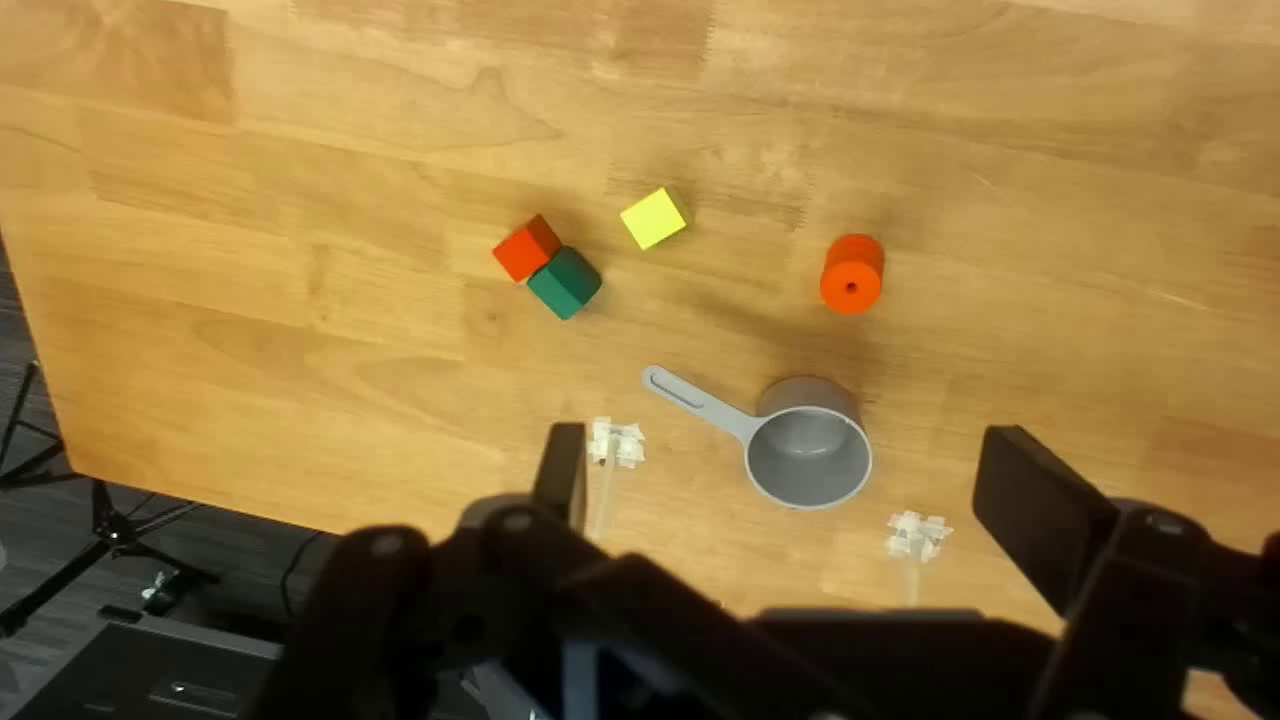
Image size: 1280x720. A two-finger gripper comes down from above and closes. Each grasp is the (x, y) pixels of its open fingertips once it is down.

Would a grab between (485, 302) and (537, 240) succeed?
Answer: No

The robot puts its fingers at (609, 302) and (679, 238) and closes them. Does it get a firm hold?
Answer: No

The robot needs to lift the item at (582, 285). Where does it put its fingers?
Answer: [[505, 219], [598, 303]]

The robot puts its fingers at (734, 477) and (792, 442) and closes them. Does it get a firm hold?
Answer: Yes

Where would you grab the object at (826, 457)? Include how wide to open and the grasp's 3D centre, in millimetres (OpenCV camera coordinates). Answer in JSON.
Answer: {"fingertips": [[734, 446], [827, 376]], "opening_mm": 88, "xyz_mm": [96, 34, 521]}

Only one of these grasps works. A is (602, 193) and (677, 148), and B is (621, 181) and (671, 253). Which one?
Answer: B

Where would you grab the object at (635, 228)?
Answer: [[623, 230], [695, 190]]

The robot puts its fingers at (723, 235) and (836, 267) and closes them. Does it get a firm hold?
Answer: No

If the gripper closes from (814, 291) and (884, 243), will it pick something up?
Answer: Yes

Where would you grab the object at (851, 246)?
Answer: [[802, 280], [897, 257]]

